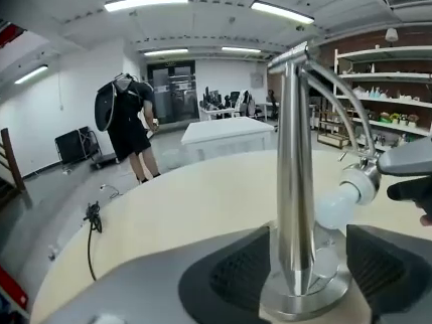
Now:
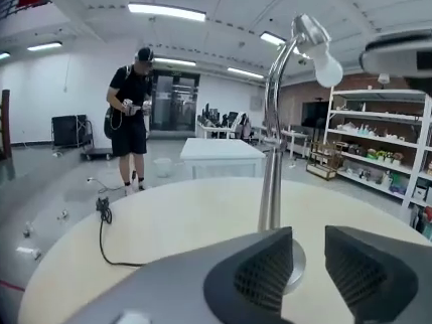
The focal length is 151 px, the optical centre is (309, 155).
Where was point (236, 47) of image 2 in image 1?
[226, 24]
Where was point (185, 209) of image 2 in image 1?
[184, 200]
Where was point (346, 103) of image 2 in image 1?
[353, 66]
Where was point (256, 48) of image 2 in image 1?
[248, 21]
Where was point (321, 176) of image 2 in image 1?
[334, 145]
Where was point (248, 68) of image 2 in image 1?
[243, 44]
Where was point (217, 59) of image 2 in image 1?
[208, 41]
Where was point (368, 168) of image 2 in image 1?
[382, 133]
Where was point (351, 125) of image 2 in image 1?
[361, 89]
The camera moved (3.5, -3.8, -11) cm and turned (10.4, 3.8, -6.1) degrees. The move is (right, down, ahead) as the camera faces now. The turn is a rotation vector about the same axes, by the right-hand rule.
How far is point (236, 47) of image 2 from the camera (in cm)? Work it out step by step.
Same point in image 1: (226, 24)
Lens distortion: too large to triangulate
Depth by eye ≈ 337.8 cm
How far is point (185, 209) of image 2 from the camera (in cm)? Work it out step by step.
Same point in image 1: (184, 200)
Lens distortion: too large to triangulate
Depth by eye ≈ 37.5 cm
